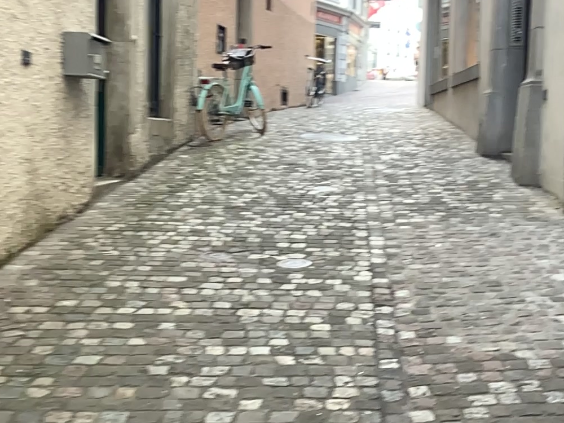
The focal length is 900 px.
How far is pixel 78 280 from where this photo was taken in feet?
15.7

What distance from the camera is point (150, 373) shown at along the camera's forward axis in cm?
357

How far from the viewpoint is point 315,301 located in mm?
4438

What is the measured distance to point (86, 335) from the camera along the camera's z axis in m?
3.98

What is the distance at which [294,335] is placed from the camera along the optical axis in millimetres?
3977

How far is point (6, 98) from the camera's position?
5050 mm

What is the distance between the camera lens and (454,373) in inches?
138

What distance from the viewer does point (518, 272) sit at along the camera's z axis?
189 inches
